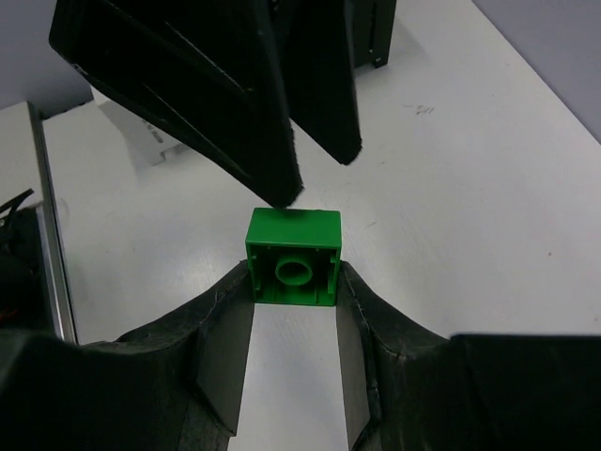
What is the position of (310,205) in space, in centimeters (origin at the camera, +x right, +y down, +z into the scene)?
(0.3, -2.3, 47.6)

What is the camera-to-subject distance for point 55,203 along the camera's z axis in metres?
0.513

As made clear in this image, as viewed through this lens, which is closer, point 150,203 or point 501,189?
point 501,189

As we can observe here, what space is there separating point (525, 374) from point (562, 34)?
0.585 meters

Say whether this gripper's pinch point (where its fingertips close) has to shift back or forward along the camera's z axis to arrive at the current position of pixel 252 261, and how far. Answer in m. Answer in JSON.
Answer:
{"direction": "back", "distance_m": 0.019}

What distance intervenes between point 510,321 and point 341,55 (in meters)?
0.362

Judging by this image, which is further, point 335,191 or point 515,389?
point 335,191

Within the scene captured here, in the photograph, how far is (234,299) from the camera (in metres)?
0.107

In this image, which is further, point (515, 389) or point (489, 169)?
point (489, 169)

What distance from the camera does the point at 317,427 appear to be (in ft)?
1.253

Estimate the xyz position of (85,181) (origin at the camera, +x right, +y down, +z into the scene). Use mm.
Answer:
(-316, -59, 520)

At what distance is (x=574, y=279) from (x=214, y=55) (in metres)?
0.462

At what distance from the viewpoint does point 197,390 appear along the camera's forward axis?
0.238ft

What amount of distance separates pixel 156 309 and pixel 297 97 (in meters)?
0.355

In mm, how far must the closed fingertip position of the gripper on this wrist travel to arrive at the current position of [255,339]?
299

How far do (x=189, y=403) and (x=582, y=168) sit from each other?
1.801 feet

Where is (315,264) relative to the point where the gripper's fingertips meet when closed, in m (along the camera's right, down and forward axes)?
(0.008, -0.003, -0.011)

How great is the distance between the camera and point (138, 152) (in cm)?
53.1

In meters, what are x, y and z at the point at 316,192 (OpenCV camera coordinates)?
(0.012, -0.041, 0.482)

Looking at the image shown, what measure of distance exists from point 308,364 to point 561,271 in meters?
0.307

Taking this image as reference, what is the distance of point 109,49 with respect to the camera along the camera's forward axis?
116 millimetres

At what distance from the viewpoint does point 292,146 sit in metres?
0.117

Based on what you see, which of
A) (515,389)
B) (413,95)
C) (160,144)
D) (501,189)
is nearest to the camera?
(515,389)

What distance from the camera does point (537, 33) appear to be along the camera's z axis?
1.626 ft

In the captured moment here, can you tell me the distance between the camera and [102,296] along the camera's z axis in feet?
1.495

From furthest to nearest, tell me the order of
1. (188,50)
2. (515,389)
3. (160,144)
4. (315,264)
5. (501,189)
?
(160,144) > (501,189) > (315,264) > (188,50) > (515,389)

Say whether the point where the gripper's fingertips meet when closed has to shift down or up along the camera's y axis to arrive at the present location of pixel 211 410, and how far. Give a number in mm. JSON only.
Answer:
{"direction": "down", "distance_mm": 24}
